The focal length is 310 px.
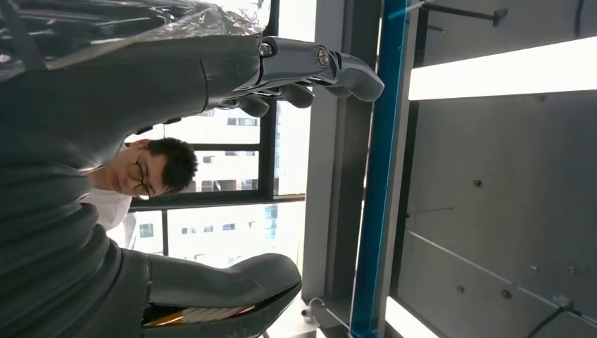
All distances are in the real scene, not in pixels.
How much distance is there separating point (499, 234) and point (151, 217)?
2816 mm

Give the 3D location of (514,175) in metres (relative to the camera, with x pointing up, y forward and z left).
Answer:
(-0.025, 1.720, -1.229)

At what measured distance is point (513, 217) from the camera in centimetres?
172.0

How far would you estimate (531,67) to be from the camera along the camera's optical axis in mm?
1031

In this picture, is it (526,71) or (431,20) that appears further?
(431,20)

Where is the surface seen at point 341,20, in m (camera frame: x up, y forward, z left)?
(1.107, 2.222, -0.312)

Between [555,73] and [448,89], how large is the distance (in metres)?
0.424

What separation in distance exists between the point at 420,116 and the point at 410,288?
53.75 inches

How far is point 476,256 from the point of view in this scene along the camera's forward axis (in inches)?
75.64

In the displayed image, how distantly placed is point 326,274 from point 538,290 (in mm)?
1552

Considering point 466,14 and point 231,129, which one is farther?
point 231,129

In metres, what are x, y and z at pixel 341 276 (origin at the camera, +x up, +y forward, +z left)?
(-0.900, 2.611, -0.372)

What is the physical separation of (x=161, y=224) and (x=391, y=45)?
254.2 centimetres

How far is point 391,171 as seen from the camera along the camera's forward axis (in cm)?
193.7

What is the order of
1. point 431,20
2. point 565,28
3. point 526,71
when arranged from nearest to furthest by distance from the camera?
point 526,71 → point 565,28 → point 431,20

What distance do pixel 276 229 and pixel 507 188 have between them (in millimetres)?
2312

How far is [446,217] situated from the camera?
2125mm

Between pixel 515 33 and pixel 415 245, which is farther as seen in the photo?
pixel 415 245

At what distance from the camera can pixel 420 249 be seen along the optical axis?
2.335m

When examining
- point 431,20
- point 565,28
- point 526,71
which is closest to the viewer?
point 526,71

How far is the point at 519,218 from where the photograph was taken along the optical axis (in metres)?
1.690

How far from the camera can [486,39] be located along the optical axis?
186.6 centimetres

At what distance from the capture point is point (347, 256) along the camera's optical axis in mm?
2573
